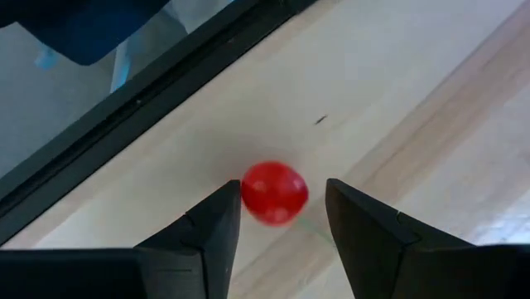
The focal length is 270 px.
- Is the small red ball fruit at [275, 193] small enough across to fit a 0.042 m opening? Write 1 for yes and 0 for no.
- 1
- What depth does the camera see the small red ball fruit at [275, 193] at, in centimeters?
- ~10.0 cm
